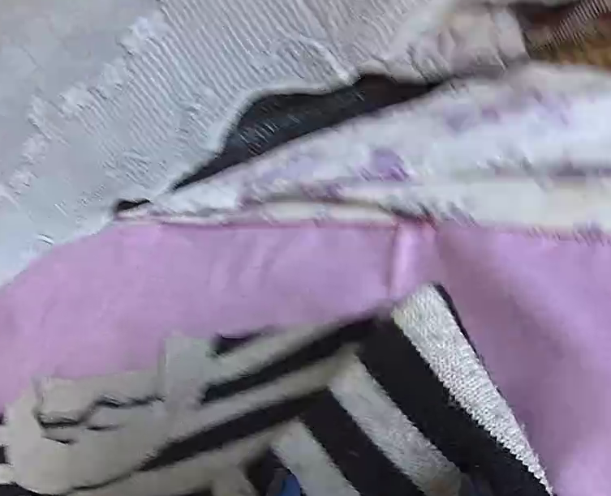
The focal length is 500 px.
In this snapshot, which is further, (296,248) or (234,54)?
(234,54)

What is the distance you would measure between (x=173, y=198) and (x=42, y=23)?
0.275 metres

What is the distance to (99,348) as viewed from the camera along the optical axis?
0.311m

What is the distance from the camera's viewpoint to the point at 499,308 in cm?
16.1

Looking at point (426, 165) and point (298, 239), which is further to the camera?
point (298, 239)

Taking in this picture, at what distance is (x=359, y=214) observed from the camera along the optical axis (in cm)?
25.7

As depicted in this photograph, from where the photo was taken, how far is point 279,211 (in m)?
0.310

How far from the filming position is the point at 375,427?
12.5 centimetres

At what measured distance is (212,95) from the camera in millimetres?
476

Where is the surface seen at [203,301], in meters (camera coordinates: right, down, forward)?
(-0.061, 0.030, 0.291)

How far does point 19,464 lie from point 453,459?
9.66 inches

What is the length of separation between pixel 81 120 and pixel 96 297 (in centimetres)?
26.0

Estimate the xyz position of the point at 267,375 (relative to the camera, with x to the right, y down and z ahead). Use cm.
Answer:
(-1.6, 5.1, 19.9)

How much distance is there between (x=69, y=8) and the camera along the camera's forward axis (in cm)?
44.6

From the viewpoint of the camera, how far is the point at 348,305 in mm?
216

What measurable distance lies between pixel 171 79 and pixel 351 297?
359 millimetres

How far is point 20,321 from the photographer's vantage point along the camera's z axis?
0.426 metres

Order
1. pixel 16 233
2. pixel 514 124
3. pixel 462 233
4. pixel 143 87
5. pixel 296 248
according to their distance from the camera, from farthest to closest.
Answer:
1. pixel 16 233
2. pixel 143 87
3. pixel 296 248
4. pixel 514 124
5. pixel 462 233

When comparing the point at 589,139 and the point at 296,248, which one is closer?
the point at 589,139

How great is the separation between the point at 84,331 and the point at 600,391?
0.331 meters

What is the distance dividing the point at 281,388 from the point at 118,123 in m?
0.428

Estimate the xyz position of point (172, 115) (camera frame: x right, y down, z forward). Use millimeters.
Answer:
(-139, -141, 496)

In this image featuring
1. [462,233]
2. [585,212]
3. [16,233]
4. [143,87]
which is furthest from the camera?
[16,233]
